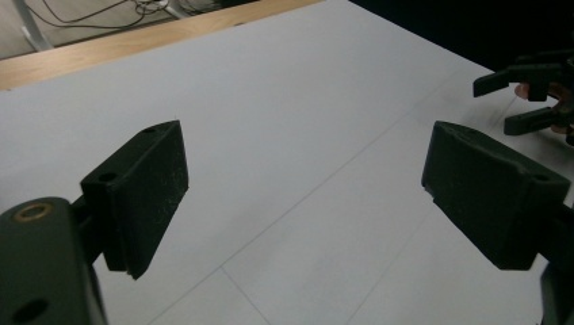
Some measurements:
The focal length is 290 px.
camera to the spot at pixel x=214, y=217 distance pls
24.5 cm, roughly.

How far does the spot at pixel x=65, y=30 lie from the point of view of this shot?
About 167.2 cm from the camera.

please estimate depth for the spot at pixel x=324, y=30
The spot at pixel x=324, y=30 sits about 52.1 cm away.

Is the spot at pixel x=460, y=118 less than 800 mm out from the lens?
Yes.

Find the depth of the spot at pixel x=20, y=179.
24.5 cm, roughly.

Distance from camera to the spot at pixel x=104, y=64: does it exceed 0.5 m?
No.

